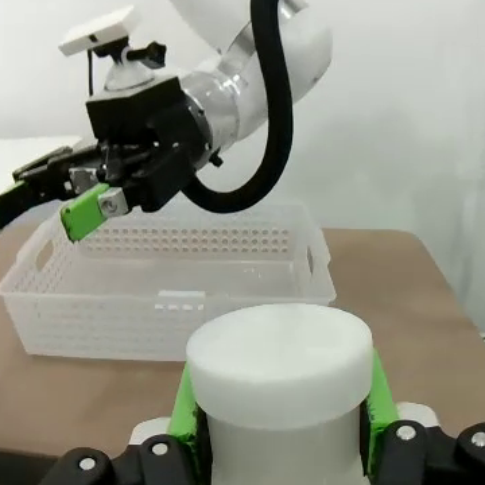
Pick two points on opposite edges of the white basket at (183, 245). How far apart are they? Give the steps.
True span ~ 28.4 cm
Edges: (2, 300), (327, 266)
Apparent span = sqrt((327 - 2)**2 + (300 - 266)**2) = 327 px
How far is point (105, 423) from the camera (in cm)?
34.3
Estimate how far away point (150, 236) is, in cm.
56.5
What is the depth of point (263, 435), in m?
0.108
